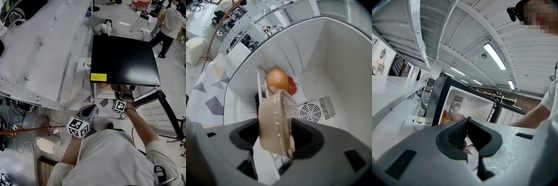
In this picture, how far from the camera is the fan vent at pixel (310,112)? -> Roughly 0.192 m.
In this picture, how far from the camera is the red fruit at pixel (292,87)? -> Roughly 0.191 m.
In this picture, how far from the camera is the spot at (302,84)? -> Roughly 0.237 m.
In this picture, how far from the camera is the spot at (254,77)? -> Roughly 0.186 m.
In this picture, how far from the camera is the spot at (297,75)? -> Roughly 0.238 m.
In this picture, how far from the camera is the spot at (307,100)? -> Roughly 0.214 m.
